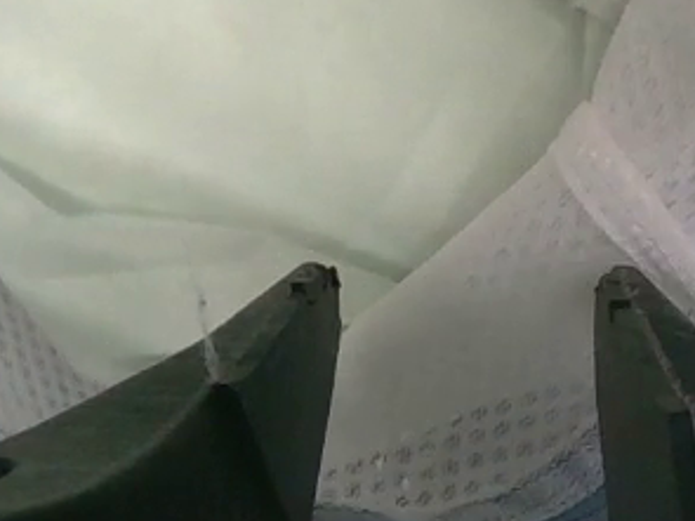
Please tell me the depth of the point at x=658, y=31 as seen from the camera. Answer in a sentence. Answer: The depth is 0.136 m.
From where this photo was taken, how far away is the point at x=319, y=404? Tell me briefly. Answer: Approximately 0.136 m.
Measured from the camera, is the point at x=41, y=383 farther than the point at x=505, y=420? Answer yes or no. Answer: yes
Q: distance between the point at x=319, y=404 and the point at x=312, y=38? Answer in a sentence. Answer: They're about 0.073 m apart.
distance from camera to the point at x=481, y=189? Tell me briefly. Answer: 0.181 m from the camera.
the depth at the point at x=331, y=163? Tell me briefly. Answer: Somewhere near 0.186 m.
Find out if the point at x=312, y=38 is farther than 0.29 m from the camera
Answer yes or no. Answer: no
